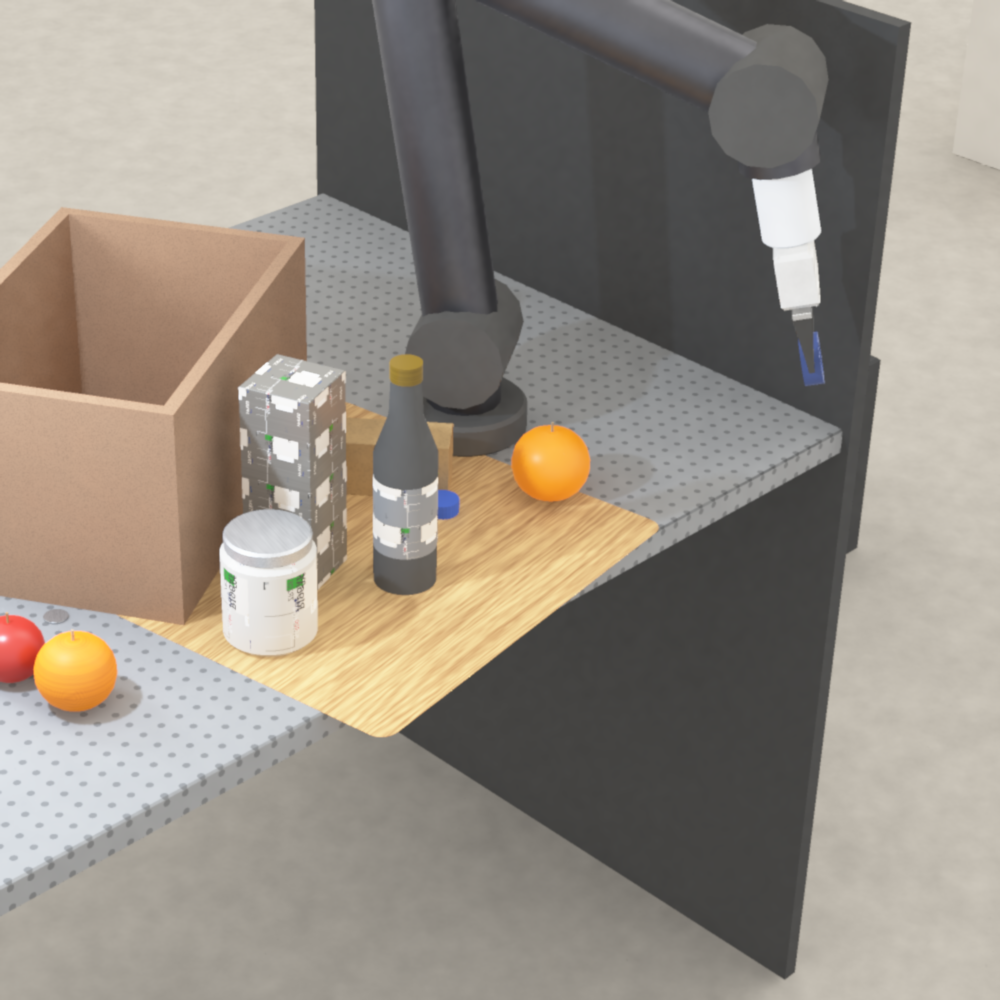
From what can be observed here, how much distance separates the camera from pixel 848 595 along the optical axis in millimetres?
3626

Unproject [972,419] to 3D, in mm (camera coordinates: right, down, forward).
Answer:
(833, -142, 4120)

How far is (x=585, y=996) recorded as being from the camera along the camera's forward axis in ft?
9.34

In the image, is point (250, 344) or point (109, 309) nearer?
point (250, 344)

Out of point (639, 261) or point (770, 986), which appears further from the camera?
point (770, 986)

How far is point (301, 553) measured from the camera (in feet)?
6.75

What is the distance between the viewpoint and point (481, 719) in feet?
10.30

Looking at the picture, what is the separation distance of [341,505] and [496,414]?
11.13 inches

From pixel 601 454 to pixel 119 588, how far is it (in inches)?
21.83

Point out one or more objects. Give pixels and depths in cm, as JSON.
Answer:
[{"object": "bottle", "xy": [405, 488], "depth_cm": 213.1}, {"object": "jar", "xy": [269, 583], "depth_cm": 205.3}]

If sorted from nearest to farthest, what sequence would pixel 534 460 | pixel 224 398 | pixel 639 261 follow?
pixel 224 398, pixel 534 460, pixel 639 261

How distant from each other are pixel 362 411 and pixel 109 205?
8.049ft

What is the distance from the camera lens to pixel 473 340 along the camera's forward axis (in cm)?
235.1

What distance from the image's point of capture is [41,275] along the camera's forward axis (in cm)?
233.1

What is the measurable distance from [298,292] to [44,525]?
388 mm

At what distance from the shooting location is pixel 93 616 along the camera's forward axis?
7.048ft

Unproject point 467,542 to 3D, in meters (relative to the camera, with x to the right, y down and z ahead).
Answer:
(-0.032, 0.041, 2.274)

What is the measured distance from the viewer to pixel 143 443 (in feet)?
6.72
